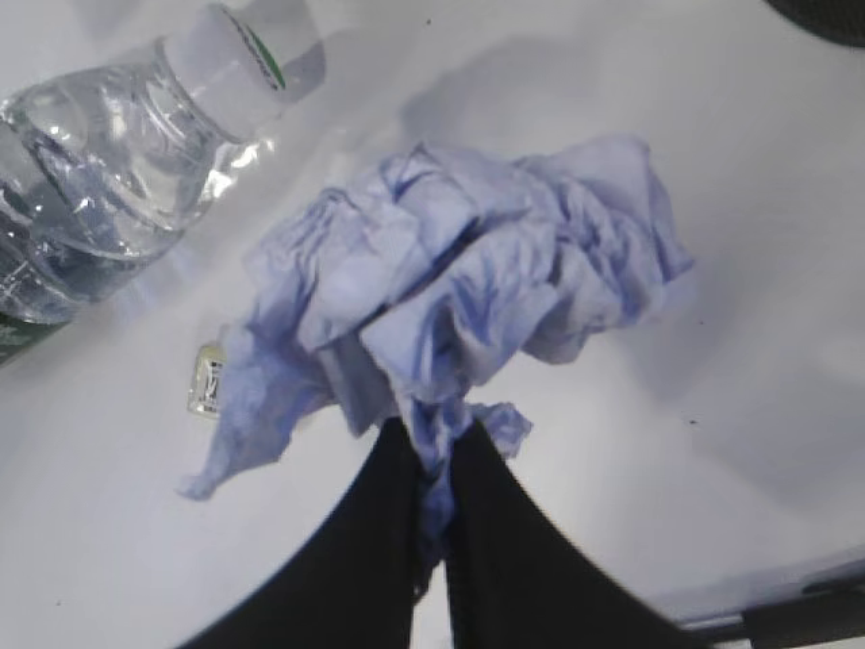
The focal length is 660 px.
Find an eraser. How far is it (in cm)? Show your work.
Location: (207, 377)
Edges: (201, 416), (211, 342)
Apparent size = sqrt((211 - 201)^2 + (416 - 342)^2) = 75 px
True size: about 2.3 cm
Distance = focal length * true size / apparent size = 660 * 2.3 / 75 = 20.2 cm
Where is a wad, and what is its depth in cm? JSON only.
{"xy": [473, 271], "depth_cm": 9.6}
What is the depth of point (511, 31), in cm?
18.8
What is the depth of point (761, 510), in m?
0.173
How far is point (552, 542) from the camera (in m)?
0.079
